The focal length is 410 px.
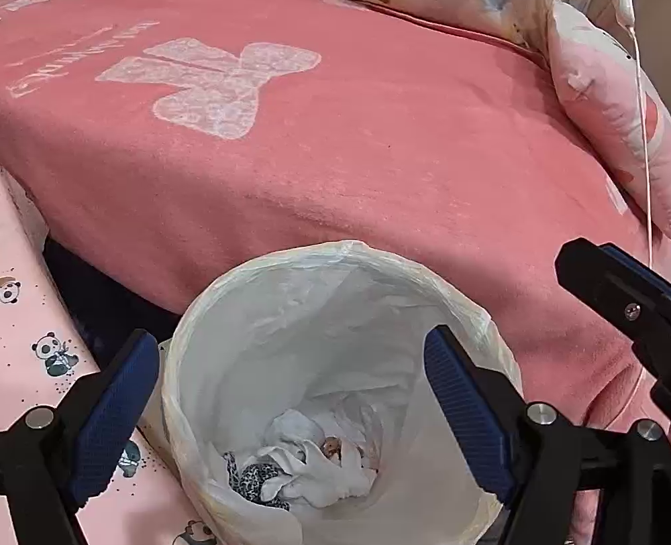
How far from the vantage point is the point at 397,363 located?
39.2 centimetres

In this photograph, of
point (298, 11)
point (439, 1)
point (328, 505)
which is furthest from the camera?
point (439, 1)

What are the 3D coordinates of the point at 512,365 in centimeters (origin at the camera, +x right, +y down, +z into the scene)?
(13.4, 7.2, 28.6)

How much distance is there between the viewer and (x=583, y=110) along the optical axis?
48.6 centimetres

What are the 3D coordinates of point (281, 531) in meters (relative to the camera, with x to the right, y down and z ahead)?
(-0.024, 0.137, 0.184)

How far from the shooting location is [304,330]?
38.4 cm

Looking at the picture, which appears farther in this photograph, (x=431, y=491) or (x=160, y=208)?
(x=160, y=208)

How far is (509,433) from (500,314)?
29.1 cm

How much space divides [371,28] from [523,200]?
470 mm

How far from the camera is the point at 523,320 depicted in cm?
34.6

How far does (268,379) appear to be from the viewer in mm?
411

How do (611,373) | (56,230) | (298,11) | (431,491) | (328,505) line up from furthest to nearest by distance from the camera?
(298,11), (56,230), (328,505), (611,373), (431,491)

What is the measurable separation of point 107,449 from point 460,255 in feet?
0.998

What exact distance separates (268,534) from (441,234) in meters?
0.259

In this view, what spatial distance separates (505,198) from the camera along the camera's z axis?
15.33 inches

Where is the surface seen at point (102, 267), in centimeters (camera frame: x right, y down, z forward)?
(-29.4, 0.0, 46.6)

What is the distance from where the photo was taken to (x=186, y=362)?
24.9 centimetres

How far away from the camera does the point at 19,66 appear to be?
1.214 feet

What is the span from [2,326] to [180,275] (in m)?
0.215

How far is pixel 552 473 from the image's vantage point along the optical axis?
0.213 ft

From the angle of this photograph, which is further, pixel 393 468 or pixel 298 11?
pixel 298 11

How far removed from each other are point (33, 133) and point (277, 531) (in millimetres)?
450

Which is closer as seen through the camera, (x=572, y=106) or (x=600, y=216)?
(x=600, y=216)
